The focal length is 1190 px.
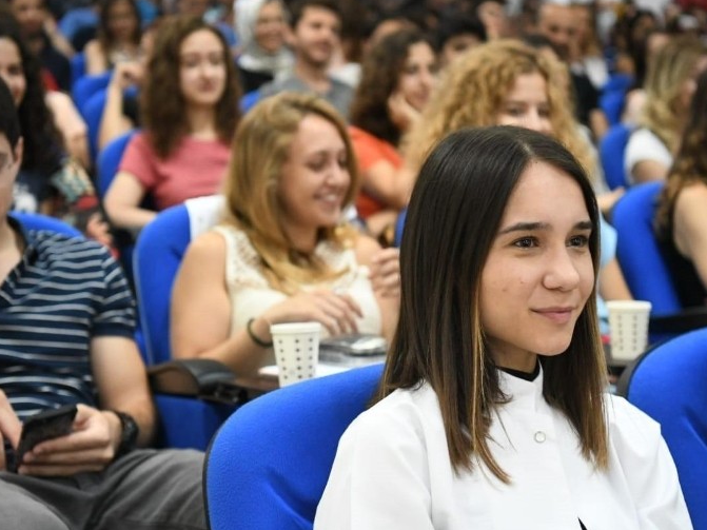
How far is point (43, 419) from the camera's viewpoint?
180cm

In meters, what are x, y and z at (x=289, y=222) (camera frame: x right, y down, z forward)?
(-0.14, -0.09, 2.61)

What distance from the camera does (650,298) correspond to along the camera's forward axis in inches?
113

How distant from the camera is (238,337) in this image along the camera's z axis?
2359mm

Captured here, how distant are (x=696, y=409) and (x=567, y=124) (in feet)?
4.84

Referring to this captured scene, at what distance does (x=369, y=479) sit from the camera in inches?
47.5

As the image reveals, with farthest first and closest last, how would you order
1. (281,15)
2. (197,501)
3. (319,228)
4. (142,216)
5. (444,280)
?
1. (281,15)
2. (142,216)
3. (319,228)
4. (197,501)
5. (444,280)

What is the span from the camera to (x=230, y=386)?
2014mm

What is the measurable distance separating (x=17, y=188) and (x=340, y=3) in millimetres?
2887

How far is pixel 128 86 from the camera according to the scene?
4.86 m

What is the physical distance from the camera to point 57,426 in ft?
6.02

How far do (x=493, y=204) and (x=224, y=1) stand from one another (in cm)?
807

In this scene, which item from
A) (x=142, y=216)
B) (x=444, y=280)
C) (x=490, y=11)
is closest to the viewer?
(x=444, y=280)

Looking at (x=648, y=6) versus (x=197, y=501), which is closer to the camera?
(x=197, y=501)

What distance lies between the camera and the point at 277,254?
2549mm

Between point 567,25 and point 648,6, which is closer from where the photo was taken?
point 567,25

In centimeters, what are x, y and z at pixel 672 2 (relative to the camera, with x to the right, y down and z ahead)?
(388, -318, 1455)

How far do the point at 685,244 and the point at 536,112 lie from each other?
0.49 metres

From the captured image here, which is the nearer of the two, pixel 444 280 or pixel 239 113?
pixel 444 280

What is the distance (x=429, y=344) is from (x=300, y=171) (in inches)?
51.2

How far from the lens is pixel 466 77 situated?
9.88 ft

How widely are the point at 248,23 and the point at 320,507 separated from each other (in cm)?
474

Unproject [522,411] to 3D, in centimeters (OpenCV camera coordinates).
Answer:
(19, 16, 133)
